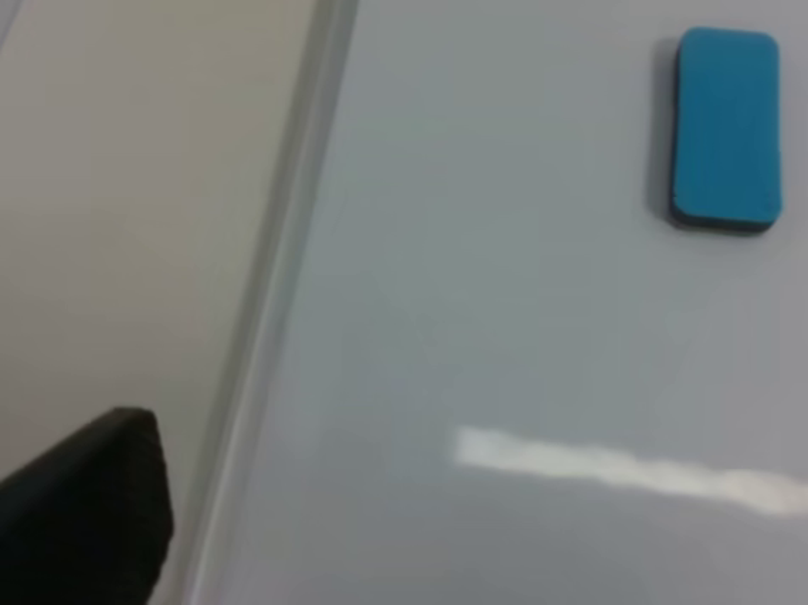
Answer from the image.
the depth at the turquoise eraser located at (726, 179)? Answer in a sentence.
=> From where the picture was taken, the turquoise eraser located at (726, 179) is about 40.5 cm away.
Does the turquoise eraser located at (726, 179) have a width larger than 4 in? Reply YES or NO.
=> NO
